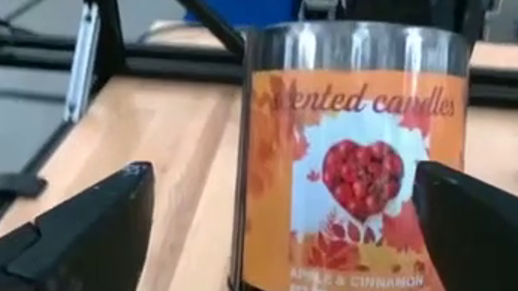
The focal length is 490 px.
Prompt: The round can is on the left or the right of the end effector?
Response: right

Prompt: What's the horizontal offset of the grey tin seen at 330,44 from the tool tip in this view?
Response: right 16 mm

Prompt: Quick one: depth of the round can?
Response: approx. 134 mm

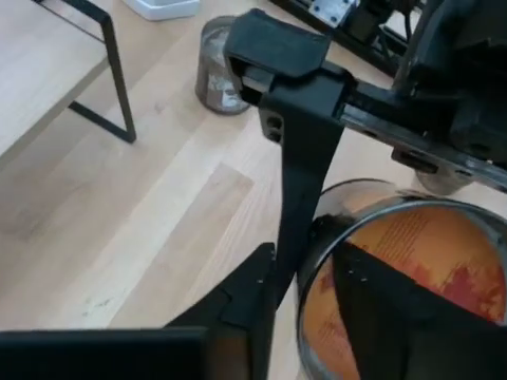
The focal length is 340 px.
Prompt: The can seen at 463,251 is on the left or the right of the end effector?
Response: right

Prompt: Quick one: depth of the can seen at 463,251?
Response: approx. 117 mm

